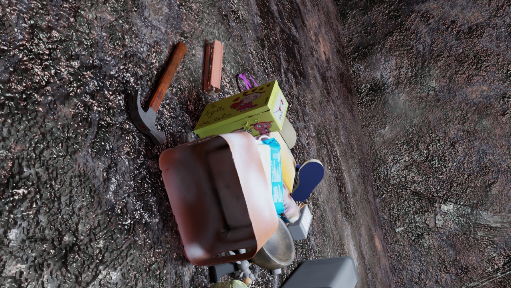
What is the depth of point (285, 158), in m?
1.185
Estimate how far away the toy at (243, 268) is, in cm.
90.3
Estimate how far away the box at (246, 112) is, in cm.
93.1
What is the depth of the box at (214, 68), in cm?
104.7
